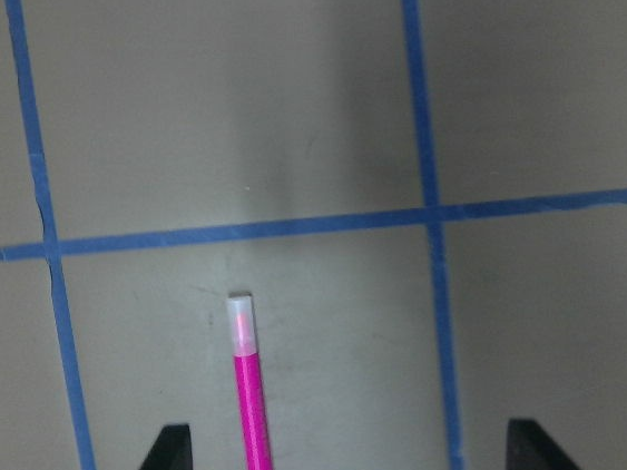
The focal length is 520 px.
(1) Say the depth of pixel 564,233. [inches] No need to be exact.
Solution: 13 inches
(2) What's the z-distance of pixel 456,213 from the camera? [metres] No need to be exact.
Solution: 0.32 metres
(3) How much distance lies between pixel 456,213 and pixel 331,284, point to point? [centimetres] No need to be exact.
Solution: 9 centimetres
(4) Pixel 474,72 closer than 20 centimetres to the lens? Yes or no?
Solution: no
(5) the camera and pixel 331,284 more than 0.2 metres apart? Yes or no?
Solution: yes
